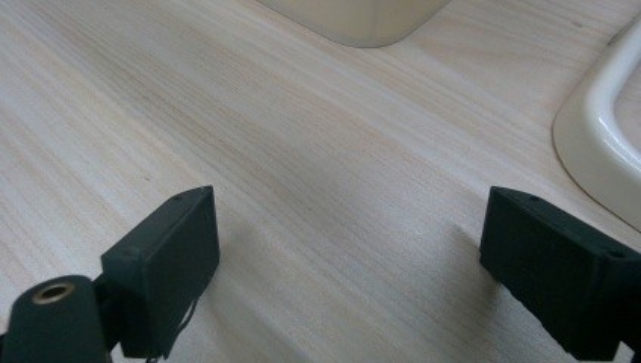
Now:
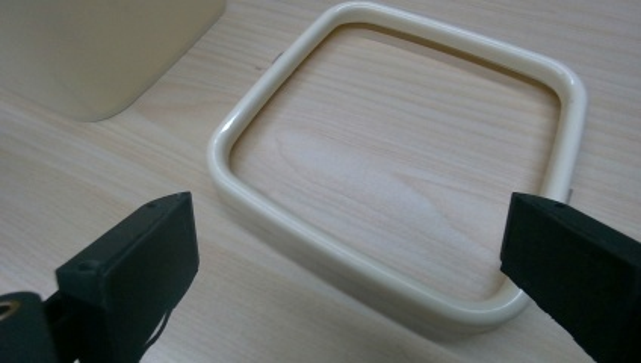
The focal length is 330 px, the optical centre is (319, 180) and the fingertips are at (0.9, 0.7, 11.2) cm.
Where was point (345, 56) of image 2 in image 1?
out of view
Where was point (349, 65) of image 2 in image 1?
out of view
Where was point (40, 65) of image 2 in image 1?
out of view
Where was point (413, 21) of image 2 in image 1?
out of view
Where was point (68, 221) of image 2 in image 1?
[351, 171]
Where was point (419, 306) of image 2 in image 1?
out of view
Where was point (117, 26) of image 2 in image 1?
out of view
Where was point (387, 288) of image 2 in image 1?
out of view
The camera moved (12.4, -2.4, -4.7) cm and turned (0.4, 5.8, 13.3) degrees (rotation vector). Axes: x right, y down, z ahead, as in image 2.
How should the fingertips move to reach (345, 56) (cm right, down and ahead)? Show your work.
In image 1: out of view, so can't triangulate
Depth ≈ 21.2 cm
Right of the camera = (x − centre x) × depth / focal length = (345 − 319) × 21.2 / 330 = 1.7 cm
Down from the camera = (y − centre y) × depth / focal length = (56 − 180) × 21.2 / 330 = -8.0 cm
Offset = (right, down, depth) − fingertips = (1.7, -8.0, 21.2) − (0.9, 0.7, 11.2) = (0.8, -8.7, 10.0) cm
If I closed now, would that point be between the fingertips? no
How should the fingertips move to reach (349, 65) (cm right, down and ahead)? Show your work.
In image 1: out of view, so can't triangulate
Depth ≈ 20.8 cm
Right of the camera = (x − centre x) × depth / focal length = (349 − 319) × 20.8 / 330 = 1.9 cm
Down from the camera = (y − centre y) × depth / focal length = (65 − 180) × 20.8 / 330 = -7.2 cm
Offset = (right, down, depth) − fingertips = (1.9, -7.2, 20.8) − (0.9, 0.7, 11.2) = (1.0, -7.9, 9.6) cm
If I closed now, would that point be between the fingertips? no
